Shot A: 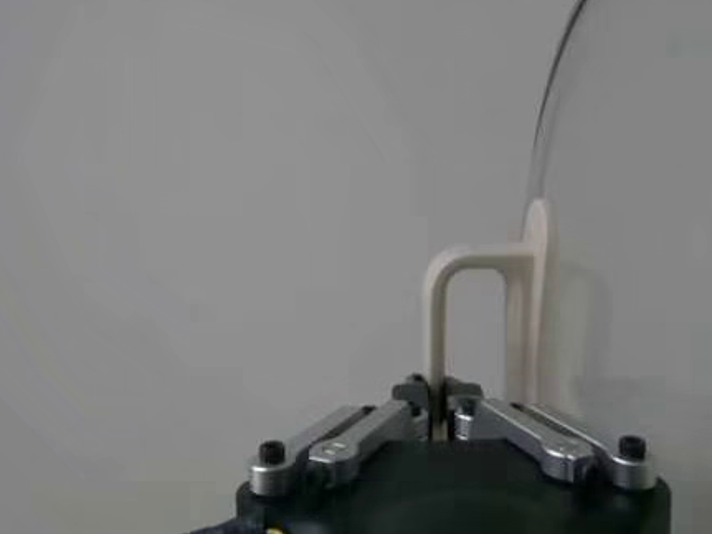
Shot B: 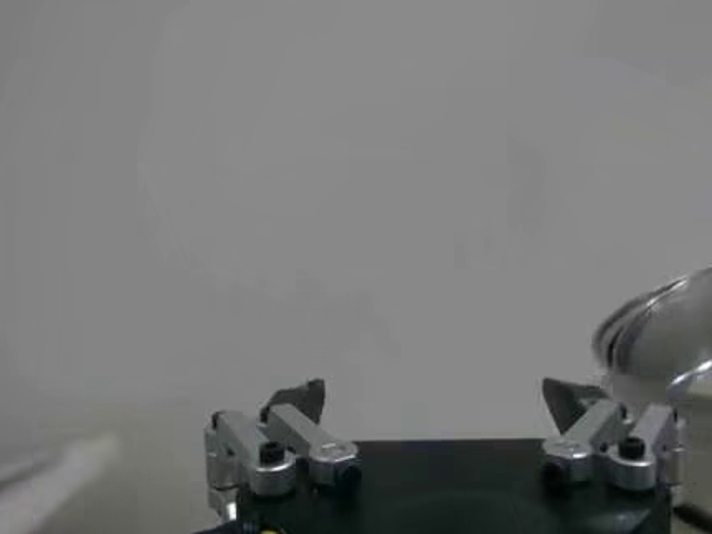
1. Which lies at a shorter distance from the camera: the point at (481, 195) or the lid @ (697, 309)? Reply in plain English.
The lid @ (697, 309), I think.
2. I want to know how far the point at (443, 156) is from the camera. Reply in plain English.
The depth is 60.0 cm.
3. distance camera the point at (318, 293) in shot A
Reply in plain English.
That's 57.8 cm.
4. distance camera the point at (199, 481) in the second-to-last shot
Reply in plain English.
It's 67.2 cm away.
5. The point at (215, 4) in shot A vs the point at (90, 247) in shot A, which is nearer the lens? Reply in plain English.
It looks like the point at (215, 4) in shot A is nearer.
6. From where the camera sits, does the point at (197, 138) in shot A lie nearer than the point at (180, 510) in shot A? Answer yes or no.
Yes.
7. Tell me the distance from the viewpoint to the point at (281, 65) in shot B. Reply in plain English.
Looks like 61.4 cm.
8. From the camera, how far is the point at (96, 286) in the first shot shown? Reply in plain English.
62.6 cm, roughly.
